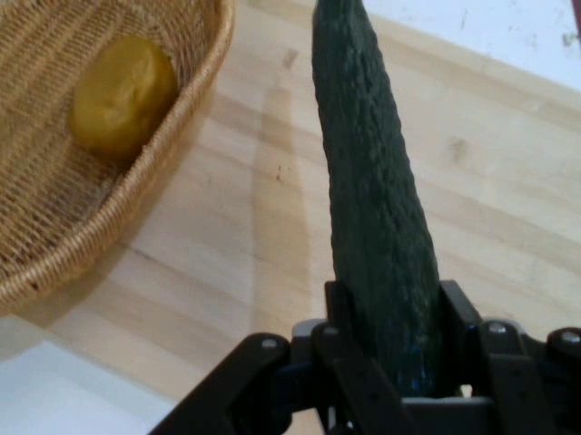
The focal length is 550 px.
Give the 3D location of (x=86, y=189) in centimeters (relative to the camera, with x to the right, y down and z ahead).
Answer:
(-13.9, -1.9, 37.6)

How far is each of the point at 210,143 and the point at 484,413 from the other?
32.9 centimetres

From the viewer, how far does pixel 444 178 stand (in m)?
0.403

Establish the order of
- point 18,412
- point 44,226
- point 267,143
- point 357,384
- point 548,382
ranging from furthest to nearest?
point 267,143 > point 44,226 > point 18,412 > point 548,382 > point 357,384

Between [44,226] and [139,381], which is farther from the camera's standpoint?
[44,226]

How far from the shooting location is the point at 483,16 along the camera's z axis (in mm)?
482

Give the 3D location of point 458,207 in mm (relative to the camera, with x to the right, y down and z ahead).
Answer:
(120, -7, 393)

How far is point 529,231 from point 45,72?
1.222 ft

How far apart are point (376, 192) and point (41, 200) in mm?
277

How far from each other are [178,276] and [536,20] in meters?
0.378

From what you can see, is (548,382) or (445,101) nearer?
(548,382)

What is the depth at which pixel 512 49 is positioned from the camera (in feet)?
1.526

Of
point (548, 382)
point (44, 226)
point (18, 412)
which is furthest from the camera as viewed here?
point (44, 226)

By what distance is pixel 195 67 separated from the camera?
411 mm

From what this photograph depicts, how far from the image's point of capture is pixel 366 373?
110 mm

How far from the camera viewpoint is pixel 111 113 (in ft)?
1.107

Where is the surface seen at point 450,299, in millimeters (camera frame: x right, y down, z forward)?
(45, 24, 157)

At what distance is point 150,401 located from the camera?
32.3 cm

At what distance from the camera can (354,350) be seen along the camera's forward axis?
4.85 inches

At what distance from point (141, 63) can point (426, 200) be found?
21.5cm

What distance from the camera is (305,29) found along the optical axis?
0.463 m

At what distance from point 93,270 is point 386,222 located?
248 millimetres
